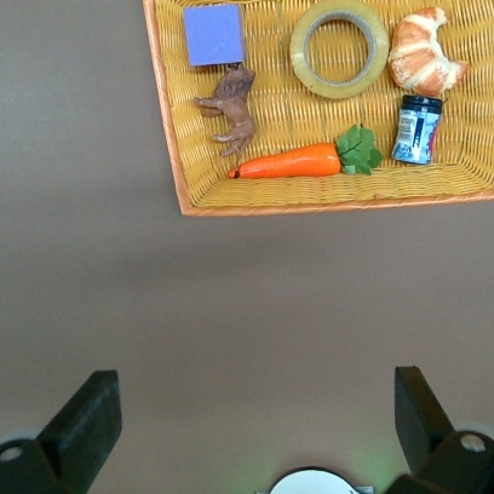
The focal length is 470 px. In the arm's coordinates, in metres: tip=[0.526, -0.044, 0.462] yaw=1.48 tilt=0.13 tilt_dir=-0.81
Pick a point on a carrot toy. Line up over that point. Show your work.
Carrot toy: pixel (352, 154)
Where the gripper would land: (308, 177)
Offset right in the picture ≈ 0.054 m
Offset up in the picture ≈ 0.030 m
Picture right, in the arm's axes = (cos(yaw), sin(yaw)) = (cos(1.48), sin(1.48)) = (0.091, 0.996)
Picture up, in the arm's axes = (-sin(yaw), cos(yaw)) = (-0.996, 0.091)
Move = offset right * picture right + offset up * picture up = 0.054 * (0.091, 0.996) + 0.030 * (-0.996, 0.091) = (-0.025, 0.057) m
Goal = tip + move = (0.526, -0.044) + (-0.025, 0.057) = (0.501, 0.013) m
Length of the move = sqrt((-0.025)^2 + 0.057^2) = 0.062 m
Already lined up (within 0.02 m)? 0.062 >= 0.02, so no
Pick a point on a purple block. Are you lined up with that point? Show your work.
Purple block: pixel (212, 27)
Where the gripper would land: (308, 177)
Offset right in the picture ≈ -0.102 m
Offset up in the picture ≈ 0.175 m
Picture right, in the arm's axes = (cos(yaw), sin(yaw)) = (cos(1.48), sin(1.48)) = (0.091, 0.996)
Picture up, in the arm's axes = (-sin(yaw), cos(yaw)) = (-0.996, 0.091)
Move = offset right * picture right + offset up * picture up = -0.102 * (0.091, 0.996) + 0.175 * (-0.996, 0.091) = (-0.184, -0.086) m
Goal = tip + move = (0.526, -0.044) + (-0.184, -0.086) = (0.342, -0.130) m
Length of the move = sqrt((-0.184)^2 + (-0.086)^2) = 0.203 m
Lined up (within 0.02 m)? 0.203 >= 0.02, so no
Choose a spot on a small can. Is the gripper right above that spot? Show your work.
Small can: pixel (420, 111)
Where the gripper would land: (308, 177)
Offset right in the picture ≈ 0.132 m
Offset up in the picture ≈ 0.080 m
Picture right, in the arm's axes = (cos(yaw), sin(yaw)) = (cos(1.48), sin(1.48)) = (0.091, 0.996)
Picture up, in the arm's axes = (-sin(yaw), cos(yaw)) = (-0.996, 0.091)
Move = offset right * picture right + offset up * picture up = 0.132 * (0.091, 0.996) + 0.080 * (-0.996, 0.091) = (-0.068, 0.139) m
Goal = tip + move = (0.526, -0.044) + (-0.068, 0.139) = (0.458, 0.095) m
Length of the move = sqrt((-0.068)^2 + 0.139^2) = 0.155 m
Lined up (within 0.02 m)? 0.155 >= 0.02, so no
